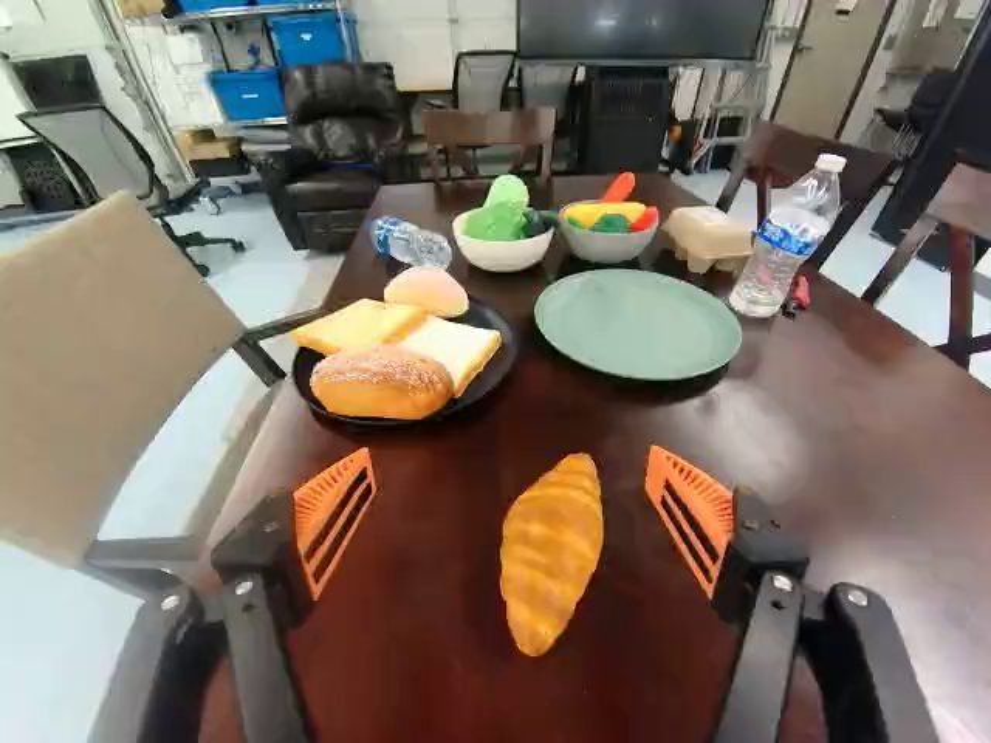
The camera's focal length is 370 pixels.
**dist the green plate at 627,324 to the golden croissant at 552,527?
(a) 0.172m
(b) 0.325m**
b

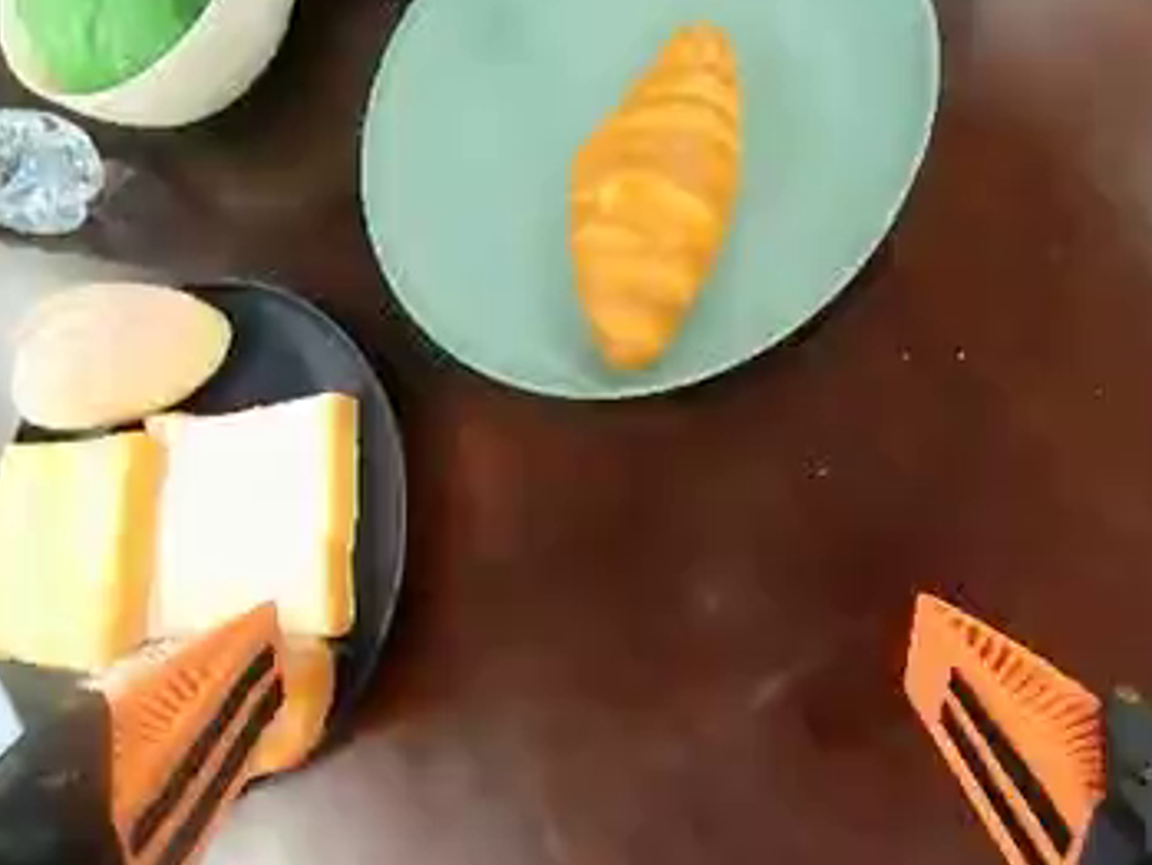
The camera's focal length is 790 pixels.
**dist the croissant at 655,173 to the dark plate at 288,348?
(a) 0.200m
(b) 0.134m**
a

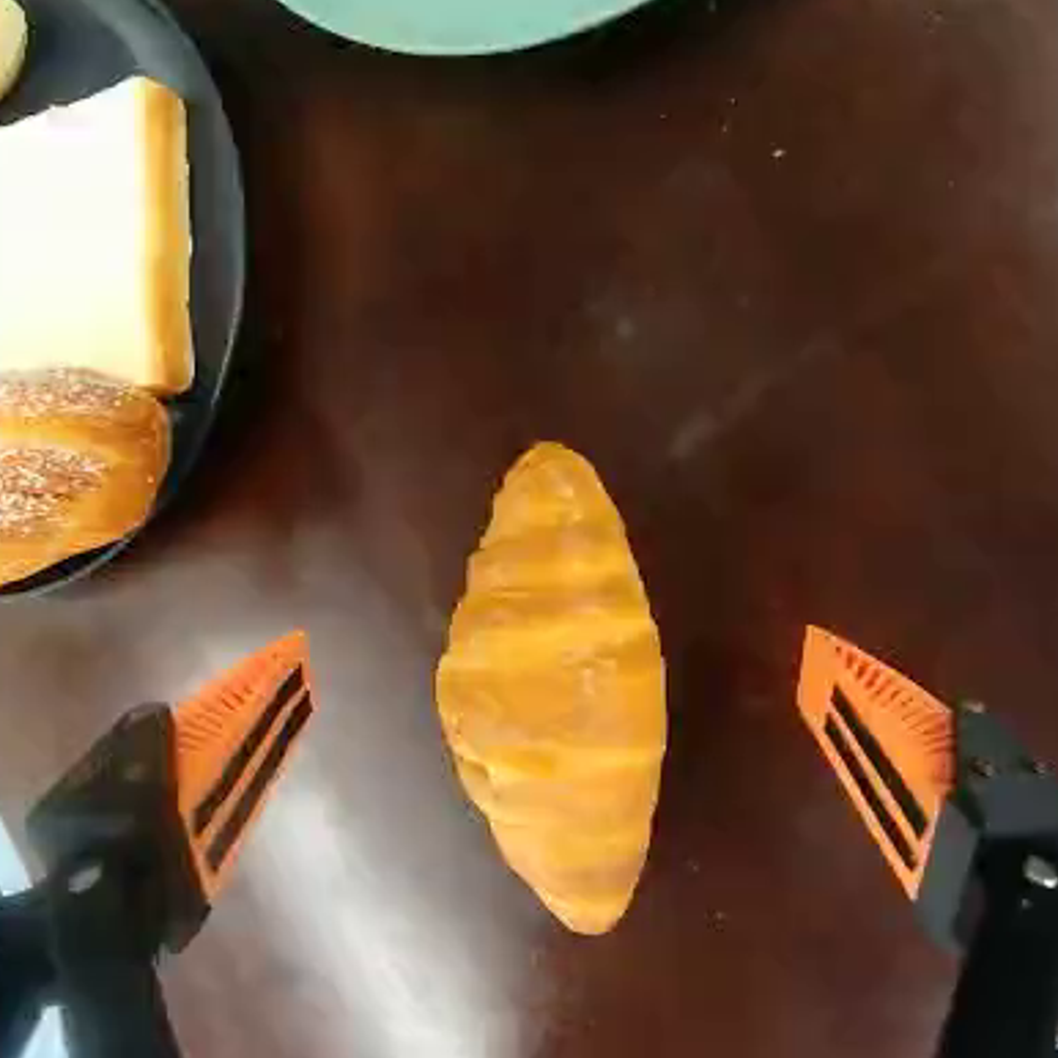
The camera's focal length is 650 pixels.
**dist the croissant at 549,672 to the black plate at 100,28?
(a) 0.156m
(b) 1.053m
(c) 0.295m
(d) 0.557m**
c

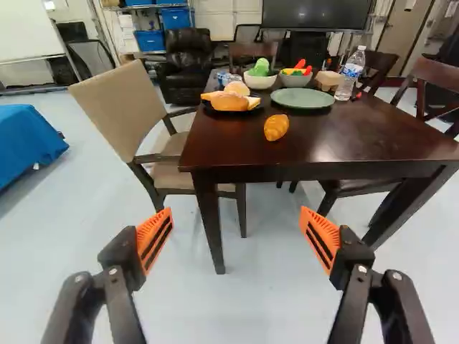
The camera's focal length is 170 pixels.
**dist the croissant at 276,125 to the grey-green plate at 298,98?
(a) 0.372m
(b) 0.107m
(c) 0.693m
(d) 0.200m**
a

